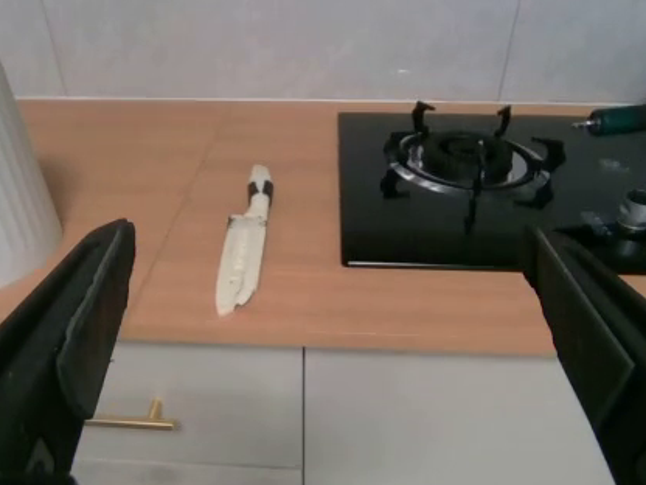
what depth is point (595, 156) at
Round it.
68 centimetres or so.
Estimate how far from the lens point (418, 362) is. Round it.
Depth: 50 centimetres.
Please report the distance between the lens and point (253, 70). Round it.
91 centimetres.
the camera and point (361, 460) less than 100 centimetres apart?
Yes.
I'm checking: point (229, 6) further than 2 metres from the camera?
No.
